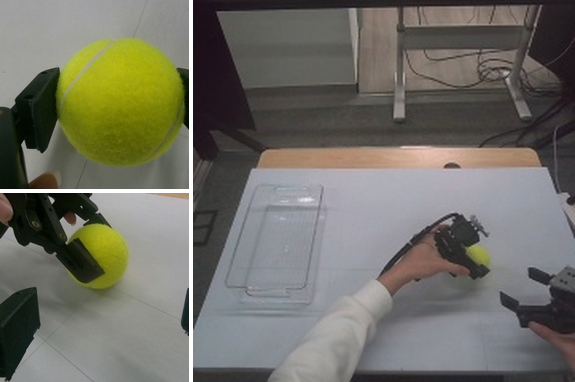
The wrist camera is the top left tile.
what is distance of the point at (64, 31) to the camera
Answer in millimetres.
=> about 146 millimetres
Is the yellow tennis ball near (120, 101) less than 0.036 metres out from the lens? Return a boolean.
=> false
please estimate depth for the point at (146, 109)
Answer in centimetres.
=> about 6.8 centimetres
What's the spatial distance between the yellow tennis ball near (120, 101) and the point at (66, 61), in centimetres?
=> about 8.3 centimetres
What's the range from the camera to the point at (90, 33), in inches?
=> about 5.8 inches
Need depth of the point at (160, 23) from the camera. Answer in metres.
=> about 0.158 metres
